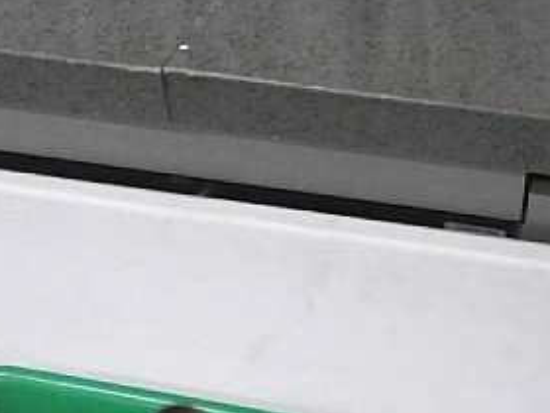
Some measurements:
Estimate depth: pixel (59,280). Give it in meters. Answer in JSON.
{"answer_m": 0.600}

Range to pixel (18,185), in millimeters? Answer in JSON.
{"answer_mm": 678}

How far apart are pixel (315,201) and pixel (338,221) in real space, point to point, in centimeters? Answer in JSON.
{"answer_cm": 2.9}

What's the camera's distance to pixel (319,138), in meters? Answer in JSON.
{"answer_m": 0.588}

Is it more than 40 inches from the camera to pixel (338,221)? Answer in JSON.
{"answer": false}

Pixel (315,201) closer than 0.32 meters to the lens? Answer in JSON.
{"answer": false}

